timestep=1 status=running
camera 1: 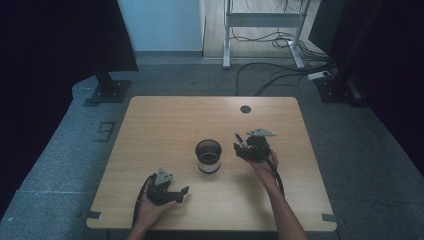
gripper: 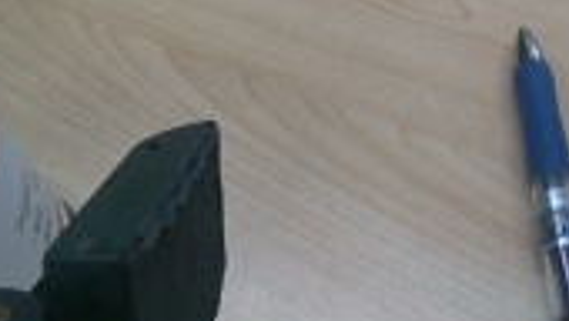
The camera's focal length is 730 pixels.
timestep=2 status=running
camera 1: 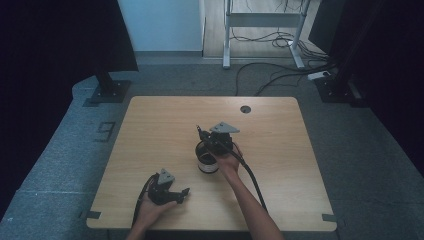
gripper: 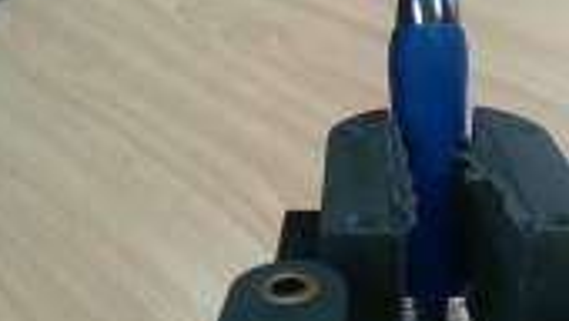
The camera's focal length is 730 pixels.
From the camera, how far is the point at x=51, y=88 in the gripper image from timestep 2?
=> The camera is separated from the point at x=51, y=88 in the gripper image from timestep 2 by 14.2 in.
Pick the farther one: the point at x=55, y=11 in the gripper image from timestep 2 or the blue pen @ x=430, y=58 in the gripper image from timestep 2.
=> Between the point at x=55, y=11 in the gripper image from timestep 2 and the blue pen @ x=430, y=58 in the gripper image from timestep 2, the more distant from the lens is the point at x=55, y=11 in the gripper image from timestep 2.
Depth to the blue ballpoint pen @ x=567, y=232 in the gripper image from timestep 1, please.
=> The blue ballpoint pen @ x=567, y=232 in the gripper image from timestep 1 sits 6.8 in from the camera.
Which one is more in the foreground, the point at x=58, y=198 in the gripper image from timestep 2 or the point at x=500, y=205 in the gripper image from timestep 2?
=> Of the point at x=58, y=198 in the gripper image from timestep 2 and the point at x=500, y=205 in the gripper image from timestep 2, the camera is closer to the point at x=500, y=205 in the gripper image from timestep 2.
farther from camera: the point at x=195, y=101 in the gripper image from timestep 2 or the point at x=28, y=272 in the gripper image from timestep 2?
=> Seen from the camera, of the point at x=195, y=101 in the gripper image from timestep 2 and the point at x=28, y=272 in the gripper image from timestep 2 the further one is the point at x=195, y=101 in the gripper image from timestep 2.
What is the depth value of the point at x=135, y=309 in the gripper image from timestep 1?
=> The estimated depth of the point at x=135, y=309 in the gripper image from timestep 1 from the camera is 2.8 in.
